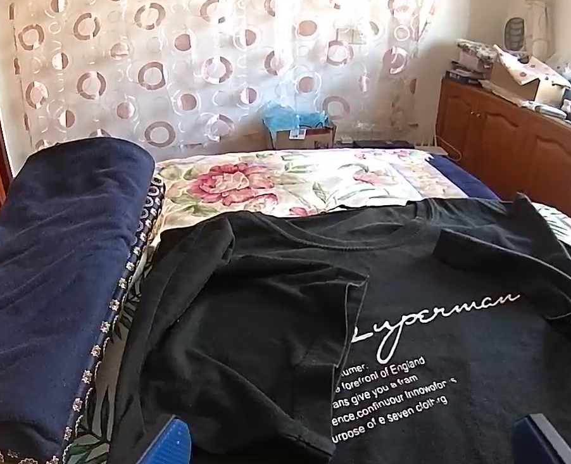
Operator: I want to know how far pixel [476, 0] is from the camera. Tell me briefly.
Robot: In camera coordinates, pixel [476, 0] has a depth of 6.1 ft.
Operator: How much further away from here is pixel [337, 29] than pixel [209, 287]? Tell me briefly.
Robot: The distance from the camera to pixel [337, 29] exceeds that to pixel [209, 287] by 5.1 ft.
Operator: the depth at pixel [135, 316]? Tell me briefly.
Robot: The depth of pixel [135, 316] is 0.9 ft.
Operator: Depth-wise, which is further back, pixel [244, 461] or pixel [245, 121]? Tell me briefly.
Robot: Looking at pixel [244, 461] and pixel [245, 121], the one further back is pixel [245, 121].
